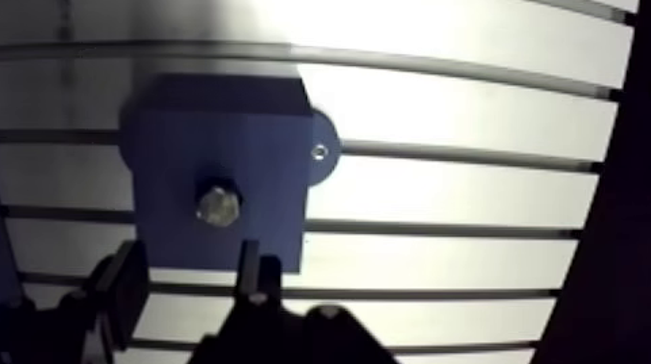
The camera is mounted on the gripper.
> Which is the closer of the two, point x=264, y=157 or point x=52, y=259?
Point x=264, y=157.
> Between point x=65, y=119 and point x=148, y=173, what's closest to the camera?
Point x=148, y=173.
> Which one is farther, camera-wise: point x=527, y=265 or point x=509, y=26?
Point x=527, y=265.
